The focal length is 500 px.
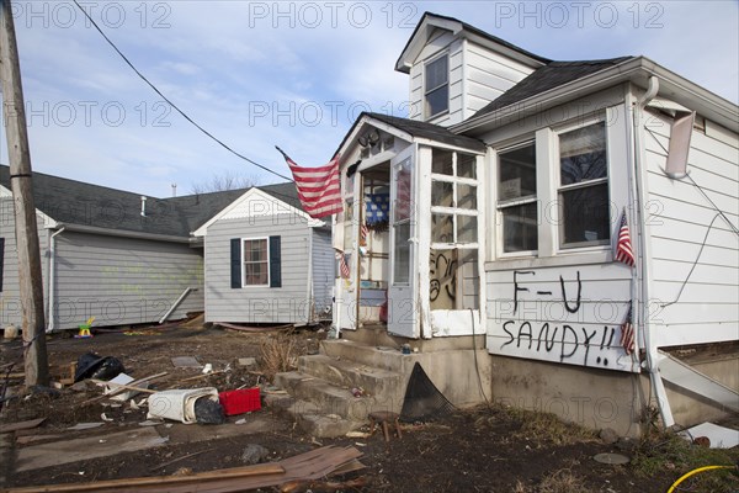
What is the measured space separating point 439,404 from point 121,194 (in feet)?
52.1

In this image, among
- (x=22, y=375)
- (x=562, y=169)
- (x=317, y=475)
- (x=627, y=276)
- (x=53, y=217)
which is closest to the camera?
(x=317, y=475)

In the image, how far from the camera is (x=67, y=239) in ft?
45.5

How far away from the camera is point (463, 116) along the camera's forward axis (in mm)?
7484

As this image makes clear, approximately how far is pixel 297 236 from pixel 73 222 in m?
6.09

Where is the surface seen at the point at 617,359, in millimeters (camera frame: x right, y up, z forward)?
(2355, -1070, 4789)

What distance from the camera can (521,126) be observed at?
6.03 m

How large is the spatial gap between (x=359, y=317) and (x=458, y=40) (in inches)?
178

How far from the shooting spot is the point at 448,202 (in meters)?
6.39

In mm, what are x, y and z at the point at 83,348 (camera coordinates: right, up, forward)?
(-6238, -2214, 10992)

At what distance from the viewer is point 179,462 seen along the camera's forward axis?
4.36 m

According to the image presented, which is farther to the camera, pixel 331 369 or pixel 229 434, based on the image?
pixel 331 369

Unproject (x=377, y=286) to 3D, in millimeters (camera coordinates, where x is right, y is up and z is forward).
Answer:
(122, -610, 7691)

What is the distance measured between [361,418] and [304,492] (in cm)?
161

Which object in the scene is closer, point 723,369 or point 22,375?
point 723,369

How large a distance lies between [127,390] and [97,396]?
0.45 metres

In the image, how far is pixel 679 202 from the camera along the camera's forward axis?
5336 millimetres

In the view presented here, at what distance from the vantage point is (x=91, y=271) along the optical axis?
47.5ft

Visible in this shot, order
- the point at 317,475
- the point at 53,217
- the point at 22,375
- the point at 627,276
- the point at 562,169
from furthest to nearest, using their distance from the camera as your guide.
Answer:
the point at 53,217 > the point at 22,375 > the point at 562,169 > the point at 627,276 > the point at 317,475

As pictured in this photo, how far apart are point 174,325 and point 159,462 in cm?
1263

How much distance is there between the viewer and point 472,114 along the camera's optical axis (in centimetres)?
751

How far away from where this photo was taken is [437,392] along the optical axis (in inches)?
223
